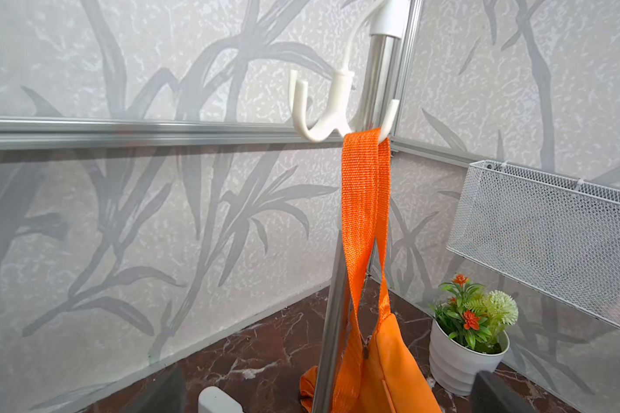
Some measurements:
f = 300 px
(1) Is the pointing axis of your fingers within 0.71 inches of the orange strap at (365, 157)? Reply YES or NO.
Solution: NO
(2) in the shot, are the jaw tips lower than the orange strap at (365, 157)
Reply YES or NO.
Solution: YES.
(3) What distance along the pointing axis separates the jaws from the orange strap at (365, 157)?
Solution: 0.128 meters from the fingertips.
